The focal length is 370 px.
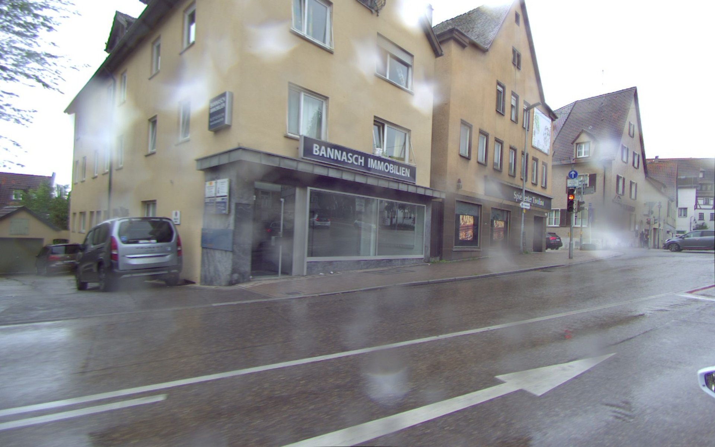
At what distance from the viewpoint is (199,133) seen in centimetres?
1030

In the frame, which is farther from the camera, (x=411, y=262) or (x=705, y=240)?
(x=705, y=240)

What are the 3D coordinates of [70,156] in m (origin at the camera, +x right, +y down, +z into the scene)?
(-19.47, -4.51, 24.68)

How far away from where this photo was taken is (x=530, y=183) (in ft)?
75.4

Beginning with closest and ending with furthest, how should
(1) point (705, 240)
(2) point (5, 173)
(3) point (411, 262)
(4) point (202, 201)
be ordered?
(4) point (202, 201)
(3) point (411, 262)
(1) point (705, 240)
(2) point (5, 173)

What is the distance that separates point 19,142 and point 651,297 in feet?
60.4

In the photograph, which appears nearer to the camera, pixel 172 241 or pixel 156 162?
pixel 172 241

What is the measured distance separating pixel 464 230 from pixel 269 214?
10054 millimetres

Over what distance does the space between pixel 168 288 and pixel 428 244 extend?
32.3 feet

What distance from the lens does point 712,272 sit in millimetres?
11391

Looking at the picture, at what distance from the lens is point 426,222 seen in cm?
1493

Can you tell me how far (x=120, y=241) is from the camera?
29.6 feet

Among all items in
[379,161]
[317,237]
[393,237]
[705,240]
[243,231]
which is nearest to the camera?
[243,231]

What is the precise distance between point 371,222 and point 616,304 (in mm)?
7427

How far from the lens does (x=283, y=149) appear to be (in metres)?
9.93

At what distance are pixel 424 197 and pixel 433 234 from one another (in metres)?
1.81

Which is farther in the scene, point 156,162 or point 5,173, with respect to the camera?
point 5,173

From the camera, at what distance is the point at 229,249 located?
886 cm

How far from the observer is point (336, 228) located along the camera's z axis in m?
13.9

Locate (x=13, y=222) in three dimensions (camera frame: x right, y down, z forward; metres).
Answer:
(-21.63, -0.25, 22.86)

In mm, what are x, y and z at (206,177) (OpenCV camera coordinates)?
(-4059, -1234, 9667)

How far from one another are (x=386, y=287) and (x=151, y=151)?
10000 millimetres

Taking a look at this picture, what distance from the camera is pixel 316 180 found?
10.7 metres
